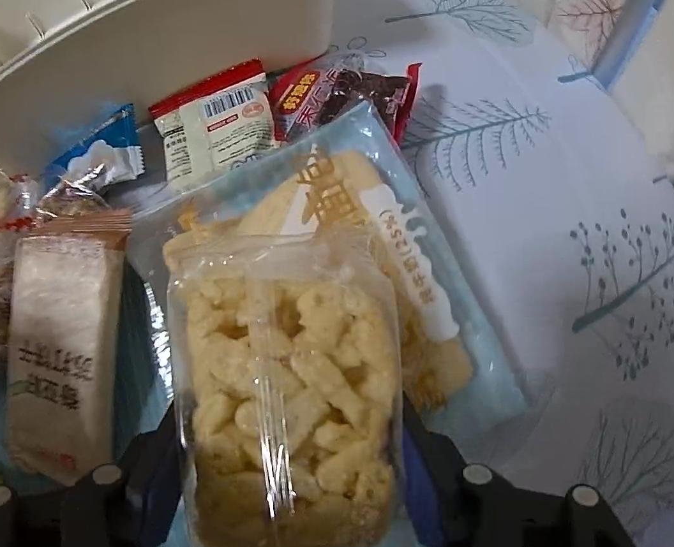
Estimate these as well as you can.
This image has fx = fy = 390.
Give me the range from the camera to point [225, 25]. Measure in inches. About 6.5 inches.
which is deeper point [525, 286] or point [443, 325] Point [525, 286].
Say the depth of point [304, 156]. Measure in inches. About 6.3 inches.
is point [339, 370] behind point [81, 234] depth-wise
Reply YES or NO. NO.
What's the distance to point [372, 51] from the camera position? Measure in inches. About 8.7 inches.
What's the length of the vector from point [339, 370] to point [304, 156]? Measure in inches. About 3.8 inches.
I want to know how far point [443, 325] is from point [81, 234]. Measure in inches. About 5.9 inches.
